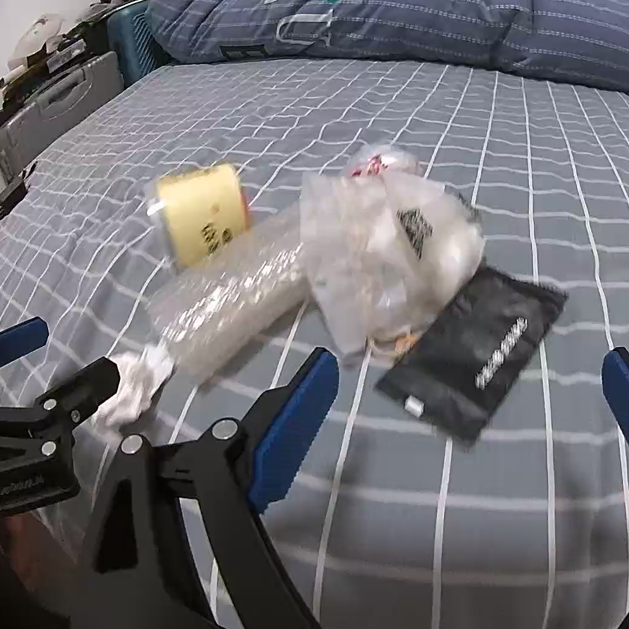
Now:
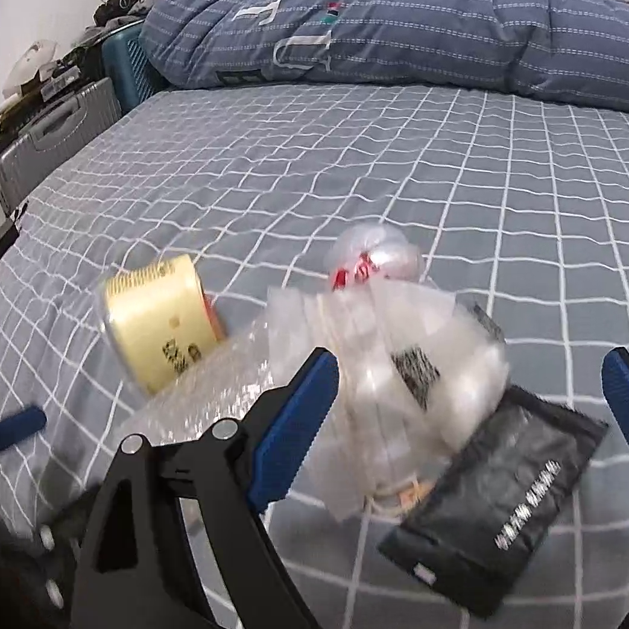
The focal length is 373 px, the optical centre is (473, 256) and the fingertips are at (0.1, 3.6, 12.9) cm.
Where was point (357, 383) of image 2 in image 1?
[369, 238]
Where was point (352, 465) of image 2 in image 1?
[359, 307]
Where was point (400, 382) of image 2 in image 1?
[401, 238]
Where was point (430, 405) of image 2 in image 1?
[424, 258]
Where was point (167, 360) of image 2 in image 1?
[204, 240]
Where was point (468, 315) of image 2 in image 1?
[454, 199]
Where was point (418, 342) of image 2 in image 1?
[418, 206]
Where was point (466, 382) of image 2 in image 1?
[451, 247]
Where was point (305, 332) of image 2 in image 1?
[332, 201]
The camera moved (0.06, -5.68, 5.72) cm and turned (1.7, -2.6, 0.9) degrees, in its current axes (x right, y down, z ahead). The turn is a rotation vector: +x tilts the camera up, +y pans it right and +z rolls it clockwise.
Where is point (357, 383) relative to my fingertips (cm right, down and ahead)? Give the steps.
Match in image 1: (369, 238)
Lens distortion: too large to triangulate
Depth by eye ≈ 14.4 cm
Right of the camera ≈ -4.8 cm
Down from the camera ≈ 5.3 cm
From the fingertips = (right, down, depth) − fingertips = (-4.8, 5.3, 14.4) − (0.1, 3.6, 12.9) = (-4.9, 1.7, 1.5) cm
Between the fingers? no
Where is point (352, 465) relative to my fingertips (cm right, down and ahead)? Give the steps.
Match in image 1: (359, 307)
Lens distortion: too large to triangulate
Depth by eye ≈ 13.8 cm
Right of the camera ≈ -5.3 cm
Down from the camera ≈ 9.1 cm
From the fingertips = (right, down, depth) − fingertips = (-5.3, 9.1, 13.8) − (0.1, 3.6, 12.9) = (-5.4, 5.5, 0.9) cm
Between the fingers? no
